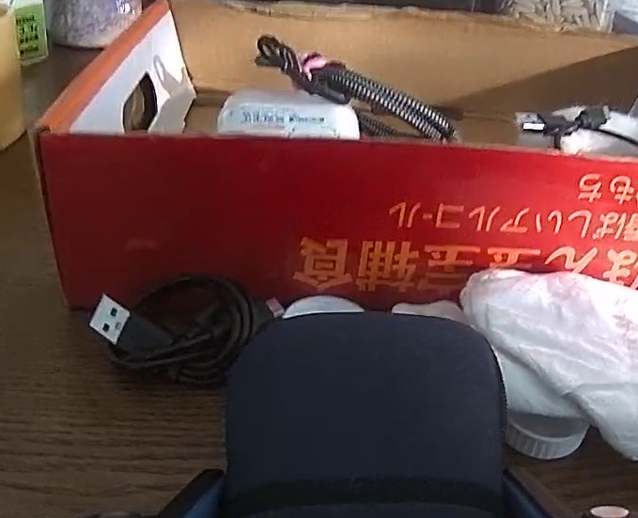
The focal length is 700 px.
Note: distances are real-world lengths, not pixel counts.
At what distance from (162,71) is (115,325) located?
0.193 m

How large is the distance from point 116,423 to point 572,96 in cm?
36.2

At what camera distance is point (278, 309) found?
234 mm

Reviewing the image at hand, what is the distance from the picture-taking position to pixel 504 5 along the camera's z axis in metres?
0.536

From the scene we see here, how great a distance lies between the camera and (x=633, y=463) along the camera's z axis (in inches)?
7.71

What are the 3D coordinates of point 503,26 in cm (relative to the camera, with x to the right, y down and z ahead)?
(11.3, -14.7, 41.3)

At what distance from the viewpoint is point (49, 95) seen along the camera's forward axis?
18.42 inches

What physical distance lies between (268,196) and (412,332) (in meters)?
0.080

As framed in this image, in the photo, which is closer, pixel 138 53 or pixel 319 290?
pixel 319 290

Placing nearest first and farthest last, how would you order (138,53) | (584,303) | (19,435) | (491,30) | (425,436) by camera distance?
(425,436)
(19,435)
(584,303)
(138,53)
(491,30)

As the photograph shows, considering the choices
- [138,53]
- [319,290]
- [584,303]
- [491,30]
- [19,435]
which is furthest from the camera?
[491,30]

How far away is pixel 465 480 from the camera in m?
0.130

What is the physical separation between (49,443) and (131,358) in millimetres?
38

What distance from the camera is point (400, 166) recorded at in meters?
0.219

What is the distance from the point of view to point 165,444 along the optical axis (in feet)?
0.654

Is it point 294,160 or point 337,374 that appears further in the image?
point 294,160

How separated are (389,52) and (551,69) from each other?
106 mm

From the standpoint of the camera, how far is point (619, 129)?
31.0 centimetres

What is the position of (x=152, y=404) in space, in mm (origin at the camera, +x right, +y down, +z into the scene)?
(-53, 45, 214)

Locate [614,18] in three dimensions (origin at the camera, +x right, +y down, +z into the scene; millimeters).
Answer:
(261, -221, 567)

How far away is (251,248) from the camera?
235 millimetres

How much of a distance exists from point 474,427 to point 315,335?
43 mm

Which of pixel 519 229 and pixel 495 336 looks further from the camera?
pixel 519 229
